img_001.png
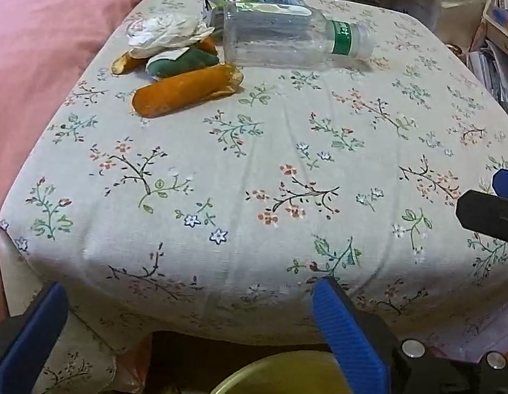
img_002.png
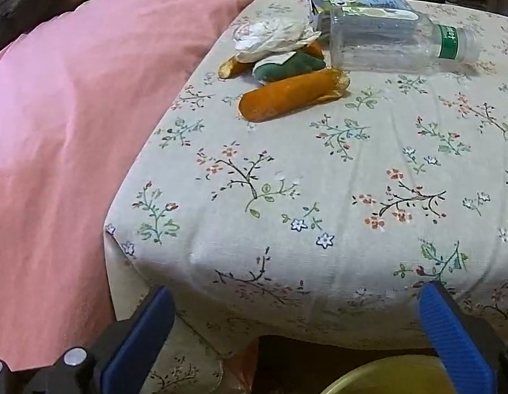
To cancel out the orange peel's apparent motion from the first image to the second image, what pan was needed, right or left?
Right.
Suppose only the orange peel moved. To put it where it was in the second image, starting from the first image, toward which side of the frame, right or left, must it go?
Right.
